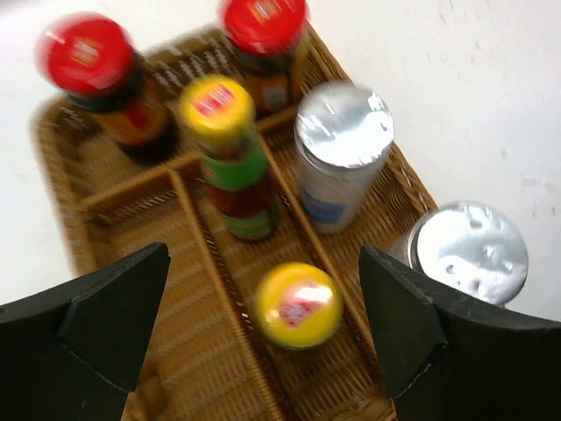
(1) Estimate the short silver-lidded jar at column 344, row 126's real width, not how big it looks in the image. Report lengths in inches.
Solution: 2.1 in
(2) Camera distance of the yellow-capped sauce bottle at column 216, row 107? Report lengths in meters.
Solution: 0.167 m
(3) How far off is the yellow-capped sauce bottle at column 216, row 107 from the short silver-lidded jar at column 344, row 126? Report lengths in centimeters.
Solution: 8.1 cm
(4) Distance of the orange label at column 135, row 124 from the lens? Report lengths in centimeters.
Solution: 30.0 cm
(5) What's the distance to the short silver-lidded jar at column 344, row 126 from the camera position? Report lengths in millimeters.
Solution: 208 mm
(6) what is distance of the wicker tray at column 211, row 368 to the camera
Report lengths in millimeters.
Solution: 308 mm
